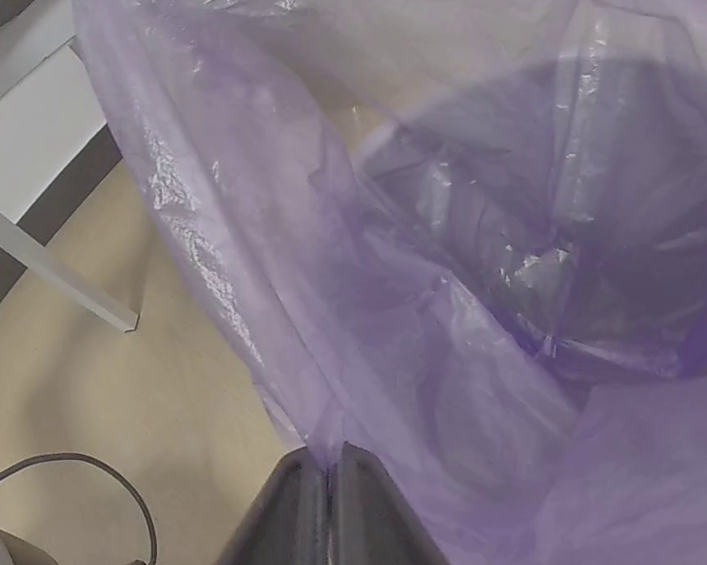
1. Distance to the spot at (62, 241) exceeds distance to the spot at (88, 423) by how much?
34.7 centimeters
2. Tell me the distance from the viewpoint to the spot at (43, 130).
80.5 centimeters
3. How far is the spot at (103, 365) from where the picture was taken?
57.5 centimeters
4. Tell me the distance from the camera to the spot at (50, 385).
60.6 centimeters
5. How far is the spot at (103, 365) located from the spot at (50, 385)?
14.1 centimeters
